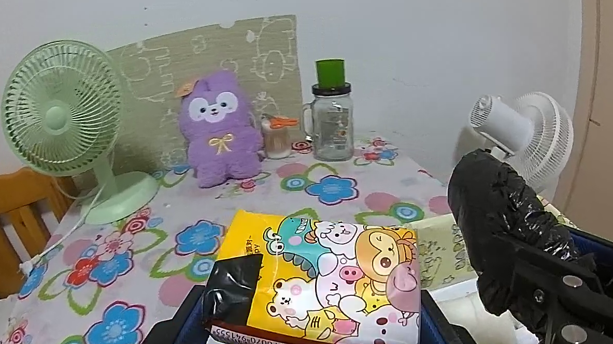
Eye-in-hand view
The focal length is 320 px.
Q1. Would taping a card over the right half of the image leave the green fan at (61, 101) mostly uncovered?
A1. Yes.

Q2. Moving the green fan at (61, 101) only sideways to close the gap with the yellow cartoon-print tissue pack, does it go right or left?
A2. Right.

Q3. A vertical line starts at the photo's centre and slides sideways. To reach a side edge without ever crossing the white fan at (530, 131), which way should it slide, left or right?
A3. Left.

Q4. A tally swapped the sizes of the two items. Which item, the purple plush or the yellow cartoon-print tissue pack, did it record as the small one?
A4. The purple plush.

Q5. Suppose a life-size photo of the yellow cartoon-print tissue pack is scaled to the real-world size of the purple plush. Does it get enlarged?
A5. Yes.

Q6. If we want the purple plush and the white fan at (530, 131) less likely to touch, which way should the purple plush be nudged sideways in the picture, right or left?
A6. Left.

